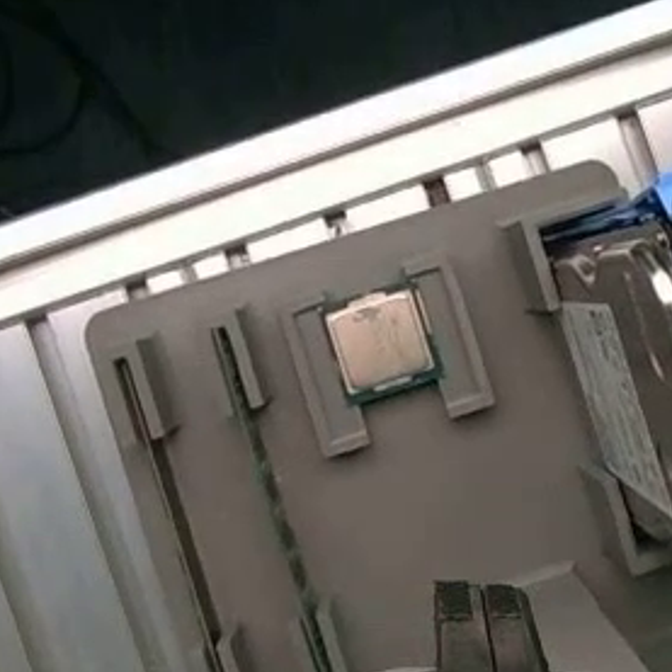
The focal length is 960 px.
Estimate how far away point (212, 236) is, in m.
0.366
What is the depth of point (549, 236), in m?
0.329
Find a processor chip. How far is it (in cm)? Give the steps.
Location: (382, 340)
Edge pixels: (366, 294), (396, 391)
Apparent size = √((396 − 366)² + (391 − 294)²) = 102 px
Physical size ≈ 3.7 cm
Depth = focal length × physical size / apparent size = 960 × 3.7 / 102 = 34.8 cm
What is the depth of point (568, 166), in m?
0.365
